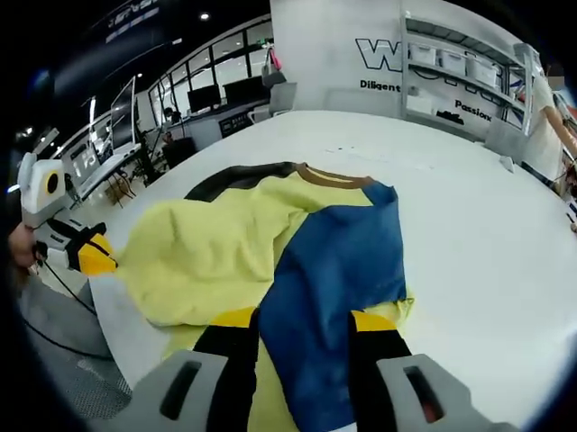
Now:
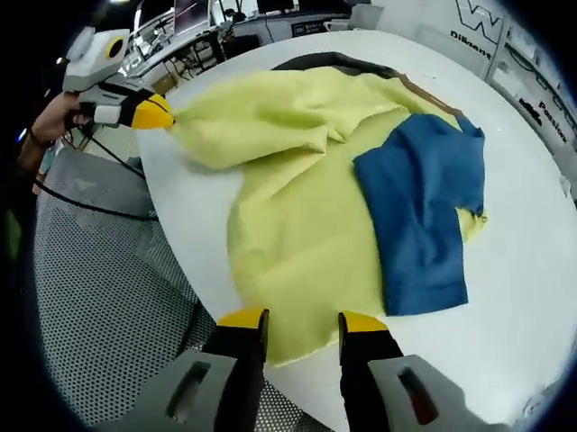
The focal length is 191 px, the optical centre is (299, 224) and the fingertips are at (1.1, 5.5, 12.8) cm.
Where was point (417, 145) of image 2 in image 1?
[307, 260]
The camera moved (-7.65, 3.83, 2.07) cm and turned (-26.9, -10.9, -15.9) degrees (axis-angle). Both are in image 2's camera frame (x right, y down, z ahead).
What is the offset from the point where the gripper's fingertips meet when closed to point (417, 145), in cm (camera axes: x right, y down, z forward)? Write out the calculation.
In image 1: (307, 260)
Lens distortion: too large to triangulate
Estimated depth ≈ 15.6 cm
Right of the camera ≈ 12.2 cm
Down from the camera ≈ -8.2 cm
From the fingertips = (right, down, depth) - fingertips = (12.2, -8.2, 15.6) - (1.1, 5.5, 12.8) = (11.1, -13.7, 2.8) cm
Between the fingers? no
